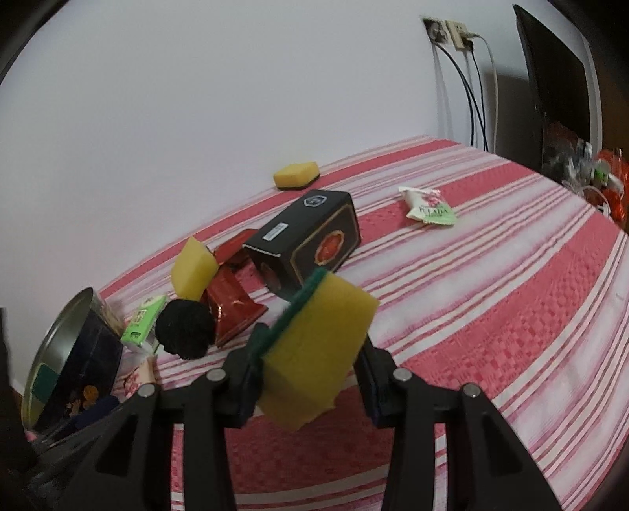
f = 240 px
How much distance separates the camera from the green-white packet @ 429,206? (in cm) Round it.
Roughly 21 cm from the viewpoint.

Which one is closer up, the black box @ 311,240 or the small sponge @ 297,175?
The black box sits closer.

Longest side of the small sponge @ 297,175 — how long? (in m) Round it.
About 0.08 m, I think.

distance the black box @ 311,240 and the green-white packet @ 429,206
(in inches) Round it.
Roughly 5 in in a straight line.

